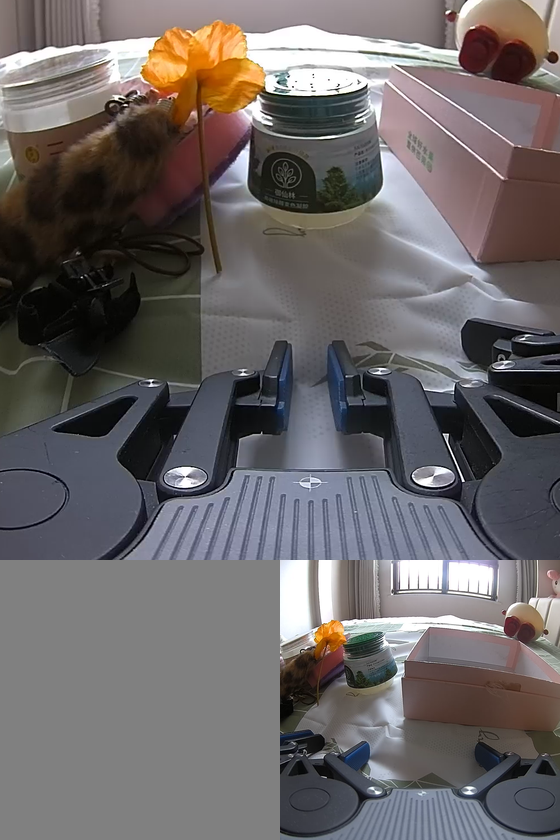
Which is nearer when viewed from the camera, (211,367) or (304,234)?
(211,367)

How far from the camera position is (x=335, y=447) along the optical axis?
12.6 centimetres

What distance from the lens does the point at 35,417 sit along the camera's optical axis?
12.0 cm

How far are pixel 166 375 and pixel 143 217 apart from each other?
0.314ft

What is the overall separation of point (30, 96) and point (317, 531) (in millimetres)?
215

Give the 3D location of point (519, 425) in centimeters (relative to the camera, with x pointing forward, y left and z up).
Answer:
(7.4, -4.9, -3.1)

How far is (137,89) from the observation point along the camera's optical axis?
0.206 metres

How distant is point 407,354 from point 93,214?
150 mm

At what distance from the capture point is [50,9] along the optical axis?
1.534m

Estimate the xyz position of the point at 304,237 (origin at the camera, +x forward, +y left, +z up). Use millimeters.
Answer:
(229, -13, 23)

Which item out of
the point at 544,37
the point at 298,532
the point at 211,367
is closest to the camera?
the point at 298,532

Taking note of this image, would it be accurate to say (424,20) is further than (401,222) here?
Yes

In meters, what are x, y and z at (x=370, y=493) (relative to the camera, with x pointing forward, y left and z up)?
(0.059, -0.014, -0.034)

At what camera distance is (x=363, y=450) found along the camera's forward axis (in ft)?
0.411

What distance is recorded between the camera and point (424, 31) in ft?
5.967

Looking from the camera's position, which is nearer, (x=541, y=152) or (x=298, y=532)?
(x=298, y=532)

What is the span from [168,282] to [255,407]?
11.0cm

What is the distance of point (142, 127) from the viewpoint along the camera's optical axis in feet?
0.585

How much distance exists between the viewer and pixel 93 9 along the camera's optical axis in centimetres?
160.2

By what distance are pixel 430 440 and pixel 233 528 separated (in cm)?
3.9

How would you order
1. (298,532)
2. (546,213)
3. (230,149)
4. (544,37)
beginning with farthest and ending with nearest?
(544,37) > (230,149) > (546,213) > (298,532)

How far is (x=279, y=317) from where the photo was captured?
0.178 meters

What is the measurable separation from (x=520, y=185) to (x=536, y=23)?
2.678ft
